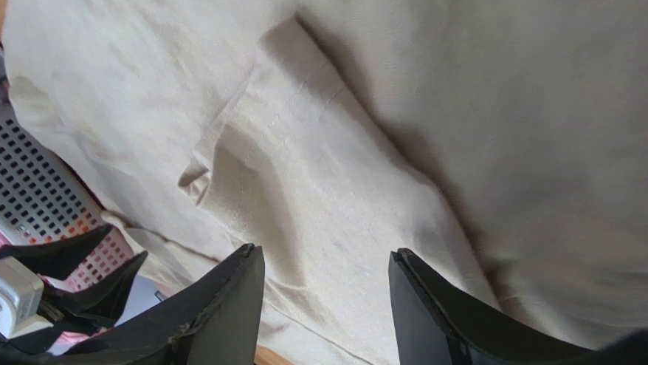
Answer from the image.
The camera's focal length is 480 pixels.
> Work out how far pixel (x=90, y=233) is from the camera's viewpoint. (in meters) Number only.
0.52
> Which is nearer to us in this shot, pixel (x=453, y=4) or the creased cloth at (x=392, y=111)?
pixel (x=453, y=4)
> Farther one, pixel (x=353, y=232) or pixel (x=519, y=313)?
pixel (x=353, y=232)
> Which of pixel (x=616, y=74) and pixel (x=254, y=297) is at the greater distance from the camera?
pixel (x=254, y=297)
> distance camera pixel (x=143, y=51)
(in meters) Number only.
0.22
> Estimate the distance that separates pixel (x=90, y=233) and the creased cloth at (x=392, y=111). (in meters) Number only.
0.48
